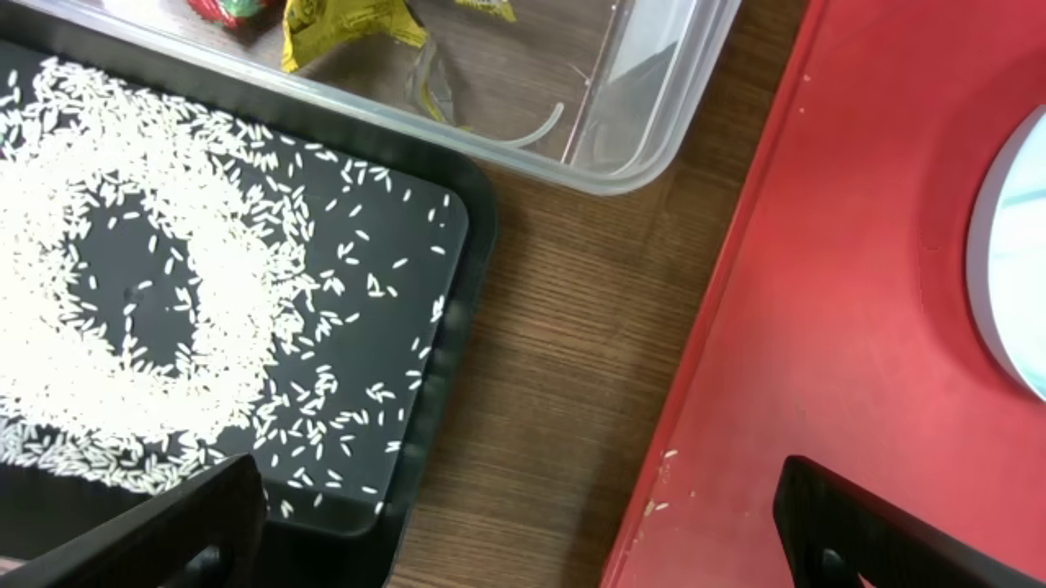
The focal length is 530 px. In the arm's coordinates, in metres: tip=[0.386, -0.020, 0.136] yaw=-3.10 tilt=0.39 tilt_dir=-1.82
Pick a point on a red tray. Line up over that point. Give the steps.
Red tray: pixel (840, 373)
Going straight down, the gripper lands at: (484, 343)
Offset right in the image ≈ 0.176 m
Offset up in the image ≈ -0.016 m
Image right, in the arm's axes = (cos(yaw), sin(yaw)) = (cos(-3.10), sin(-3.10)) = (-0.999, -0.042)
Image up, in the arm's axes = (-sin(yaw), cos(yaw)) = (0.042, -0.999)
Move = offset right × image right + offset up × image up = 0.176 × (-0.999, -0.042) + (-0.016) × (0.042, -0.999) = (-0.176, 0.009) m
New position = tip + move = (0.386, -0.020) + (-0.176, 0.009) = (0.210, -0.011) m
Length of the move = √((-0.176)² + 0.009²) = 0.176 m
Lined up already (within 0.02 m)? 0.176 ≥ 0.02, so no
